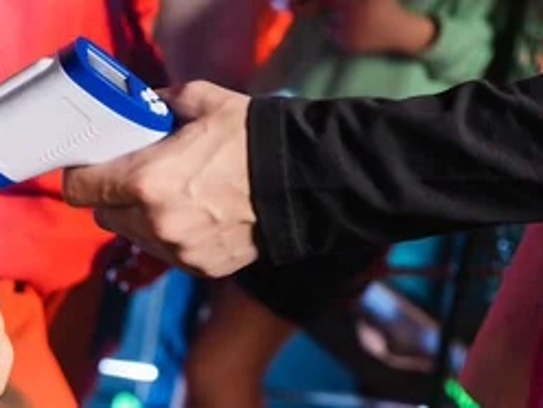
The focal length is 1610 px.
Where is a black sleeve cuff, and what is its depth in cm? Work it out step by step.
Location: (272, 183)
Endpoints: (263, 99), (281, 264)
Apparent span = √((281 - 263)² + (264 - 99)²) = 166 px
Actual span ≈ 9.6 cm
Distance from the camera = focal length · actual span / apparent span = 1610 · 9.6 / 166 = 93.1 cm
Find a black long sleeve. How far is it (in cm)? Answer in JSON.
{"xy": [533, 145], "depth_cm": 91.7}
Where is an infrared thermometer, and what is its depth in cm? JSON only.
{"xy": [55, 117], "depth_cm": 96.7}
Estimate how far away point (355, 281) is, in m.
1.224
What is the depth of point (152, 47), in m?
1.118
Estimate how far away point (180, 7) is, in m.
1.115
